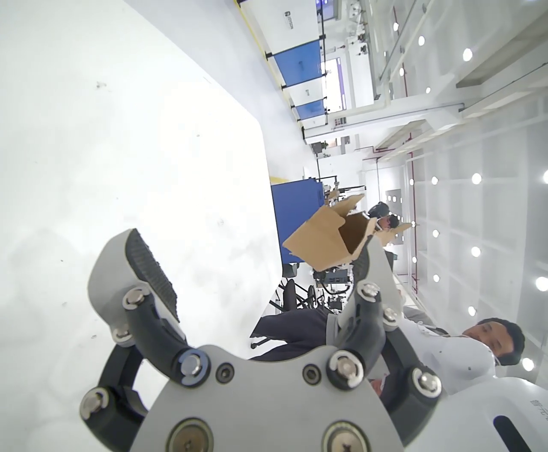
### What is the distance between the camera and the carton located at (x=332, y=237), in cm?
28.3 centimeters.

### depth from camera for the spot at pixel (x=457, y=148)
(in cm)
465.8 centimeters.

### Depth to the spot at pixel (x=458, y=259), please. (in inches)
203.7 inches.

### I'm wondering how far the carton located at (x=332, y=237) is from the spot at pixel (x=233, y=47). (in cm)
307.0 centimeters.

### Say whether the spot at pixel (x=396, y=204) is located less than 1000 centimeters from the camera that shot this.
Yes.

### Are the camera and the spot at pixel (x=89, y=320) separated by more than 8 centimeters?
Yes.

